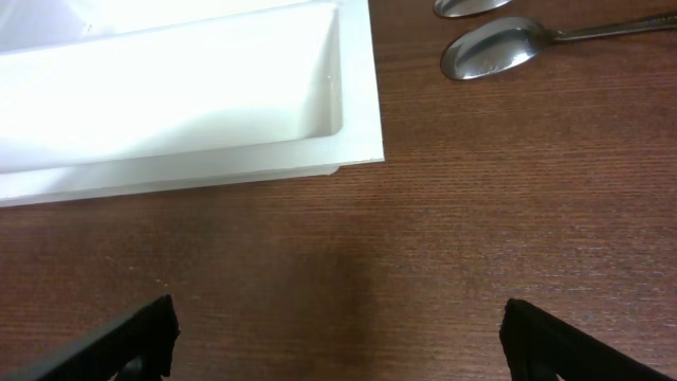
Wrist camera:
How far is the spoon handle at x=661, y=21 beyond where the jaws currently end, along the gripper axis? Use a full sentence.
Looking down the gripper's axis, the fingertips are behind the spoon handle at x=661, y=21 by 171 mm.
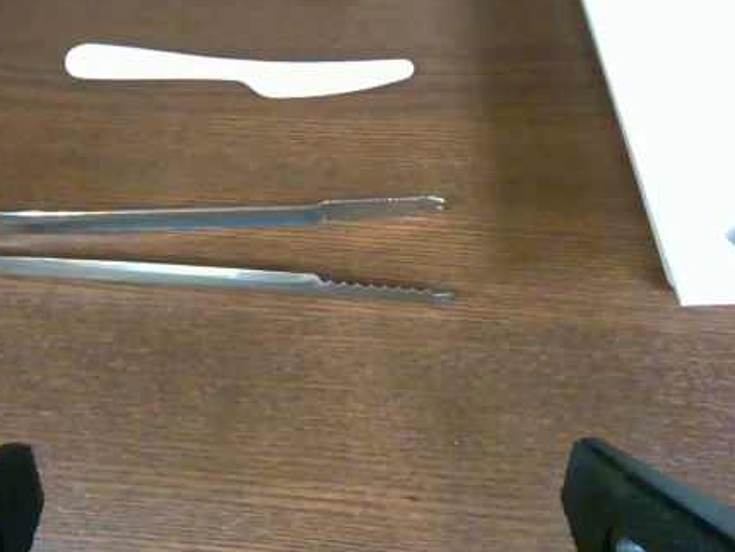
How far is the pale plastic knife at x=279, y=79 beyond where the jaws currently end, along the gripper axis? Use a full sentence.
Looking down the gripper's axis, the fingertips are behind the pale plastic knife at x=279, y=79 by 210 mm.
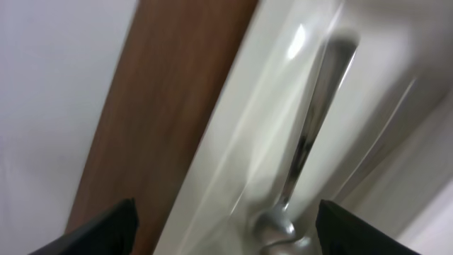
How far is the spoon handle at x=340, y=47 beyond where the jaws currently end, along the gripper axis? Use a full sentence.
Looking down the gripper's axis, the fingertips are behind the spoon handle at x=340, y=47 by 81 mm.
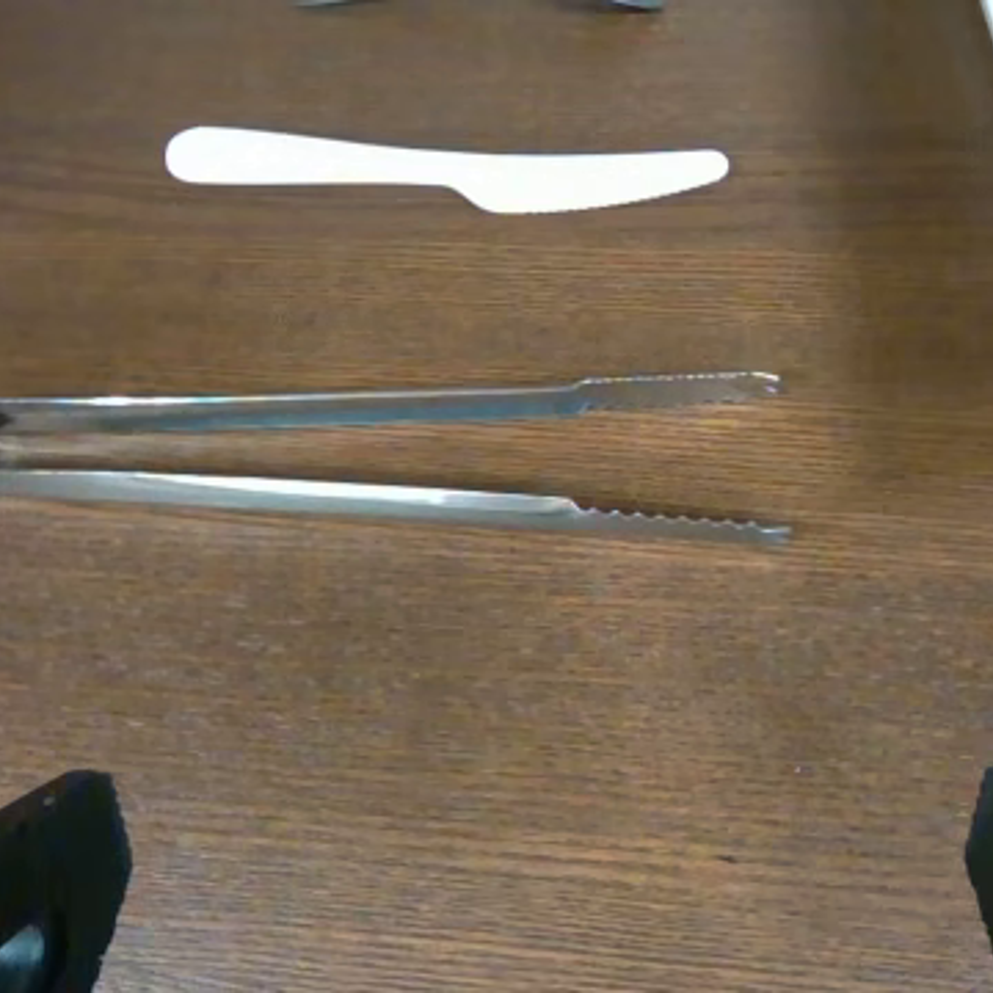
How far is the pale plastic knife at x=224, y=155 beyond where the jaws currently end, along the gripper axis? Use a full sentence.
Looking down the gripper's axis, the fingertips are behind the pale plastic knife at x=224, y=155 by 234 mm.
